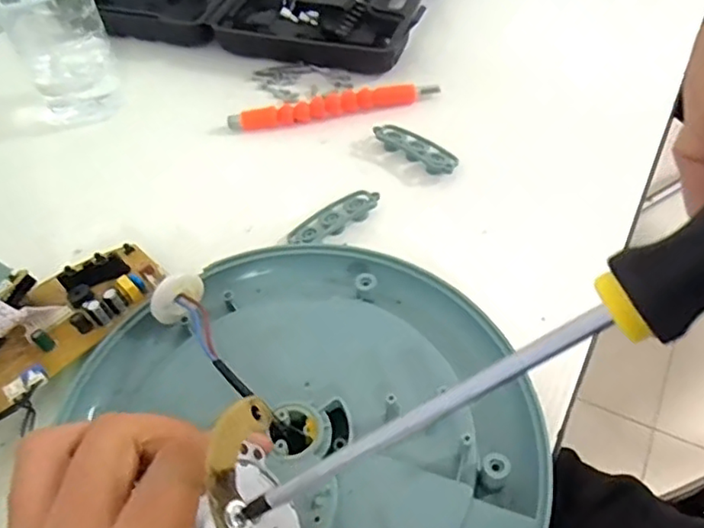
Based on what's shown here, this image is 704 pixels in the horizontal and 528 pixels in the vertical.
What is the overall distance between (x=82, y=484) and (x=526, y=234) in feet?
0.96

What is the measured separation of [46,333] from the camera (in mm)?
351

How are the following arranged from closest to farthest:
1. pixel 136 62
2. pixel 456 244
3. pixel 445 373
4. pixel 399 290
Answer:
pixel 445 373, pixel 399 290, pixel 456 244, pixel 136 62

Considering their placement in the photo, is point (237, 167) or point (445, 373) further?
point (237, 167)

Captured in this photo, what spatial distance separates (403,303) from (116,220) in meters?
0.21

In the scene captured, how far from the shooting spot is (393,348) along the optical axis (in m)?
0.33

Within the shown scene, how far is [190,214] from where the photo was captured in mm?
428

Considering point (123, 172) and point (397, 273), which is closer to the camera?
point (397, 273)

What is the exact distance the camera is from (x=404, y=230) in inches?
16.37

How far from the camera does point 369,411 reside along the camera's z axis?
308 millimetres

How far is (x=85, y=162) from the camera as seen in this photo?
1.565 ft

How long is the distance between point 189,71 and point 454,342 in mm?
344

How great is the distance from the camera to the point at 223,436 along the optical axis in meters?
0.20

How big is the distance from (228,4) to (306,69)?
0.10 m

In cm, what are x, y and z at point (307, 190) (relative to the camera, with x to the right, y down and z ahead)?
(-3.1, -5.2, 43.7)

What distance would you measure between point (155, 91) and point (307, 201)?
0.19 meters

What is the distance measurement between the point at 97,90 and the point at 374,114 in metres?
0.22

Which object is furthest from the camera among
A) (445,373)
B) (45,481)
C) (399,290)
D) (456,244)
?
(456,244)

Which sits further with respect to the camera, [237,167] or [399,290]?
[237,167]

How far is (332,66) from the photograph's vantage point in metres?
0.52

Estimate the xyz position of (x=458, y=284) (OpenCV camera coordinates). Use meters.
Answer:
(0.068, 0.013, 0.389)

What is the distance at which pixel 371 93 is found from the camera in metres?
0.49

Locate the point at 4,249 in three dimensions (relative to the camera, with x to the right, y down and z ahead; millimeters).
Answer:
(-242, -10, 428)
